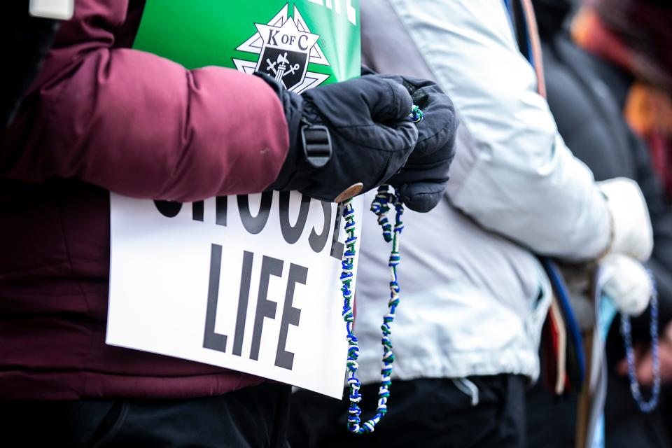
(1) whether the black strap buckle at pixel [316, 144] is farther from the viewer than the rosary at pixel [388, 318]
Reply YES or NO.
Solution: NO
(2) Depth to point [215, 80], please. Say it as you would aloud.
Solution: one hundred sixteen centimetres
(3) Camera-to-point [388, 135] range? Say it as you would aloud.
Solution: one hundred twenty-three centimetres
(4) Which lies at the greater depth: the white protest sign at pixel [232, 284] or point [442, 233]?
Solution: point [442, 233]
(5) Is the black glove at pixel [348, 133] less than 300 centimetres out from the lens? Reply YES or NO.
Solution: YES
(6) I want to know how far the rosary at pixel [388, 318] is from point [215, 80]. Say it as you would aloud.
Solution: thirty-eight centimetres
